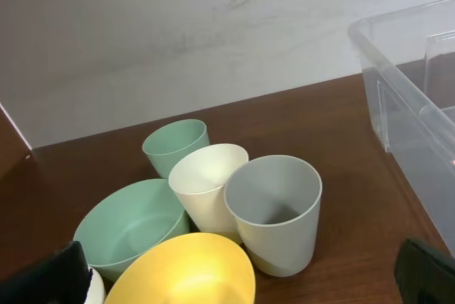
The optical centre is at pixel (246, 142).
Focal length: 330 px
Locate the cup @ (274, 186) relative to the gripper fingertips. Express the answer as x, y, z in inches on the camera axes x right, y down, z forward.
1.1, 0.2, 7.6
